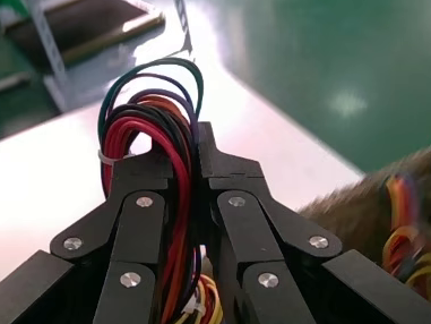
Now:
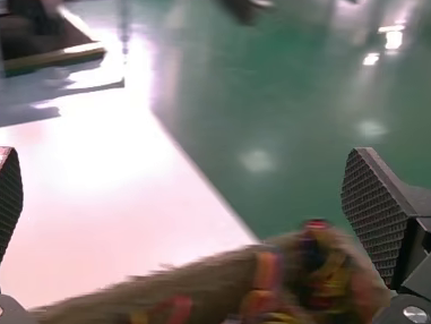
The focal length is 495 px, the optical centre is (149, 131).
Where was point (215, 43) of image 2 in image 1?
out of view
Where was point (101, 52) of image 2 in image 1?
[158, 22]
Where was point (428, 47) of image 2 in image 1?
out of view
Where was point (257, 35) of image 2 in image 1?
out of view
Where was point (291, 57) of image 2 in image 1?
out of view
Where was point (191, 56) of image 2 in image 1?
[253, 7]
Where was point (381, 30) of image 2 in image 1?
out of view
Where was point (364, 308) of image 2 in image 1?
out of view
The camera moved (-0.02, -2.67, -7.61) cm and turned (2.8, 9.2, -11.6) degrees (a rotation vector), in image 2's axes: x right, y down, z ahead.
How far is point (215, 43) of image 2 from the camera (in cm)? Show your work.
Same point in image 1: out of view, so can't triangulate
Depth ≈ 313.4 cm
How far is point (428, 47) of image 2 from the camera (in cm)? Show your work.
Same point in image 1: out of view, so can't triangulate
Depth ≈ 328.0 cm
